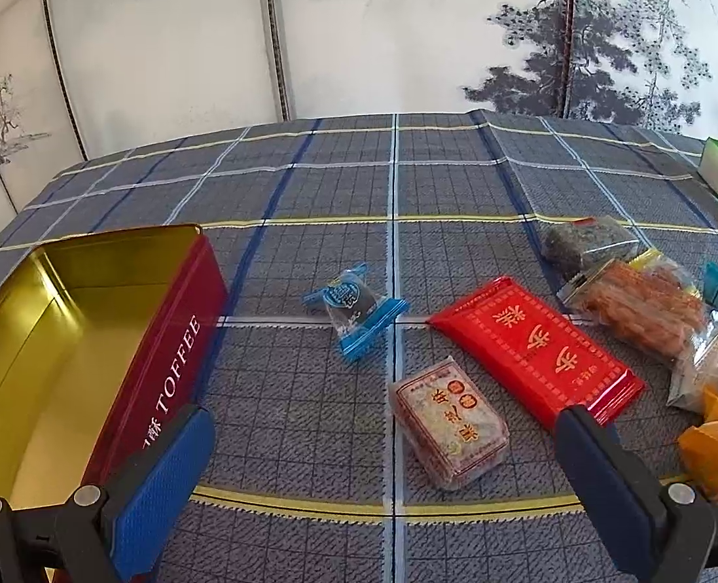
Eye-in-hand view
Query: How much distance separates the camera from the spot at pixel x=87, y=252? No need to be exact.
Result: 0.26 metres
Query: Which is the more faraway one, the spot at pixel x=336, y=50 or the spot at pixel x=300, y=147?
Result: the spot at pixel x=336, y=50
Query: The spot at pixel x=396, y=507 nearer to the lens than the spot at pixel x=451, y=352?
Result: yes
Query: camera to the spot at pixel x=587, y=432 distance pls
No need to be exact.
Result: 0.08 metres
